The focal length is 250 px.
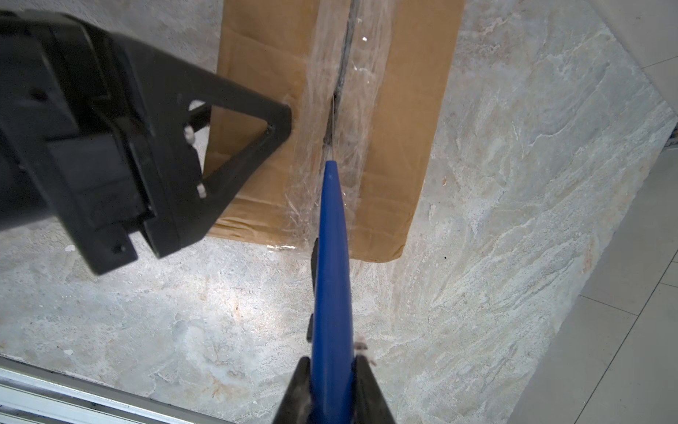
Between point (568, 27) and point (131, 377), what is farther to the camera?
point (568, 27)

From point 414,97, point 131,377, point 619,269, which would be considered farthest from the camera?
point 619,269

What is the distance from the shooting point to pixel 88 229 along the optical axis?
0.073 meters

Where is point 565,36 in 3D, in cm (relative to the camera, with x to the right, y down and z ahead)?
(31.3, -22.6, 37.8)

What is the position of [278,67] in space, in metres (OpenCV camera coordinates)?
(-0.033, -0.072, 0.137)

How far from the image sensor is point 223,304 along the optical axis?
0.287m

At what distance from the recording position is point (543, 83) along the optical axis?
376 millimetres

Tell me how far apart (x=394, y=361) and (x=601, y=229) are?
0.412m

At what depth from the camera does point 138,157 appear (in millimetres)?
77

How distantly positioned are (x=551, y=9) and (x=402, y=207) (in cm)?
40.4

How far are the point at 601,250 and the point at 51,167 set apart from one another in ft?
2.149

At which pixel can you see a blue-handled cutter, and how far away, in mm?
(331, 240), 94 mm

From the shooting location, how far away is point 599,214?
1.422ft

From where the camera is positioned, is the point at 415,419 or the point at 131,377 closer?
the point at 131,377

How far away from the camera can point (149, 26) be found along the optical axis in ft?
0.813

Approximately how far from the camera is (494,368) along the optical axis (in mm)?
412

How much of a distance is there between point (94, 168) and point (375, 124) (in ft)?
0.425

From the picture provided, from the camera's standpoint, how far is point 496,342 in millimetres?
406
